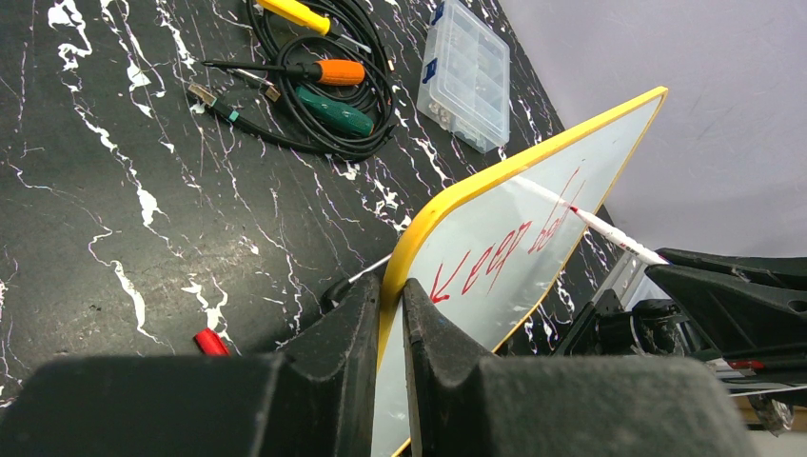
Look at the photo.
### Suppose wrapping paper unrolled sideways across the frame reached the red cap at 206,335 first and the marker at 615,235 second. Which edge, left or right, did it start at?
left

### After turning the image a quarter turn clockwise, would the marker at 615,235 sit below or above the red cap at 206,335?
below

